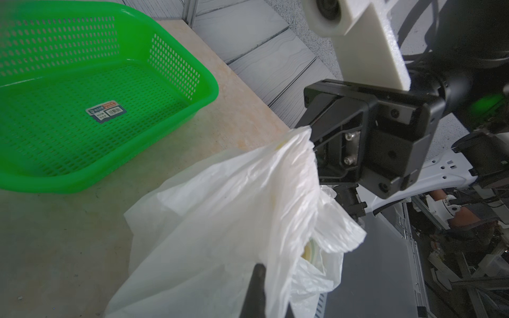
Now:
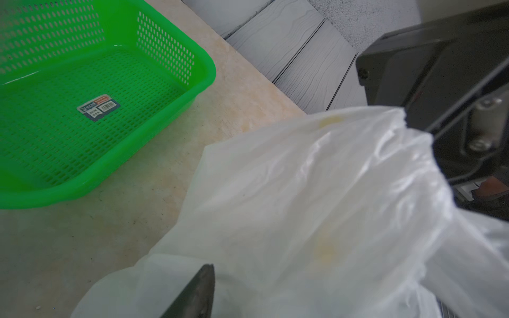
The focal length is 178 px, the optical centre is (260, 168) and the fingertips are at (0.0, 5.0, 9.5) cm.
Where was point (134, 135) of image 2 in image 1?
[136, 139]
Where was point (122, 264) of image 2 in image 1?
[112, 261]
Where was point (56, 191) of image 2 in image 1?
[53, 181]
